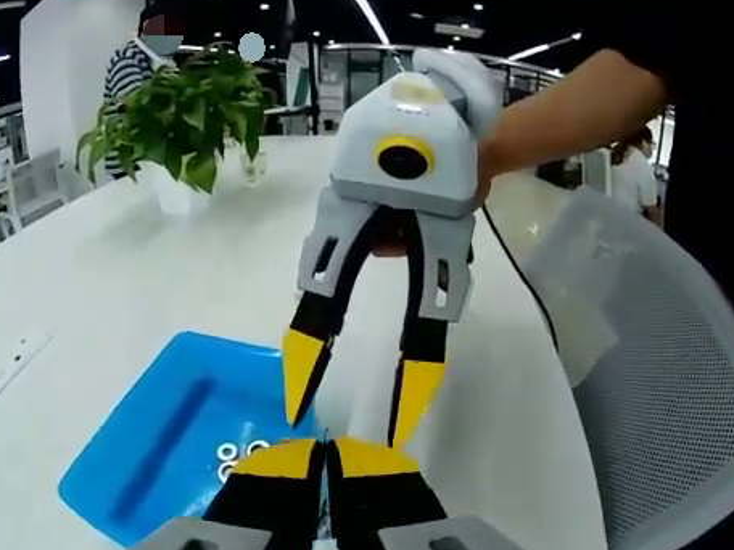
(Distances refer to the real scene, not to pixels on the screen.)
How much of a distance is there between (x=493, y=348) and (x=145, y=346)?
1.171 feet

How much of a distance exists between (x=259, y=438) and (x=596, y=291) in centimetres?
40.0

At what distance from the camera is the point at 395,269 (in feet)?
1.495

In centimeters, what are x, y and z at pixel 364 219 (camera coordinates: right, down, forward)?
(-0.1, -3.1, 18.9)

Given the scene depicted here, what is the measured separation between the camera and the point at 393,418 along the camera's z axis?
0.158 meters

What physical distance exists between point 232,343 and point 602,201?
464mm

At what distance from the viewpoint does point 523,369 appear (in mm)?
301

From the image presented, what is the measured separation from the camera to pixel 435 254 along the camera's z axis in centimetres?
18.2

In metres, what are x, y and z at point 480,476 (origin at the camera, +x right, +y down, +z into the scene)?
(0.086, 0.142, 0.203)

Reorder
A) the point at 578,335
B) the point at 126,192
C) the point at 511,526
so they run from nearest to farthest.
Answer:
the point at 511,526 < the point at 578,335 < the point at 126,192

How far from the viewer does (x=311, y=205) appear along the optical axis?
0.673 m

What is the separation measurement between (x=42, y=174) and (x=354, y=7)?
14.901 feet

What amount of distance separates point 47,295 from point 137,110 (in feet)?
1.153

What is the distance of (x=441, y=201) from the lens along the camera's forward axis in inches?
6.72

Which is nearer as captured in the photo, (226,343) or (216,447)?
(216,447)

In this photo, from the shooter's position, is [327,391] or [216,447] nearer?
[216,447]

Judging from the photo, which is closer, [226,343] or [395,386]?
[395,386]

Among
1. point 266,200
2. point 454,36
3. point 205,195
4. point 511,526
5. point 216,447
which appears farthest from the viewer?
point 454,36

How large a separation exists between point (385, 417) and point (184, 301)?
0.269 meters

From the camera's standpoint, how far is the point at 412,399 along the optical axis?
157 mm

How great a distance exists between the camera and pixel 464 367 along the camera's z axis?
0.991ft

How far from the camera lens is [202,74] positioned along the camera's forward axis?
1.638ft

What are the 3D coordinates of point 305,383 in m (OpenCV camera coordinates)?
(-0.030, 0.054, 0.162)
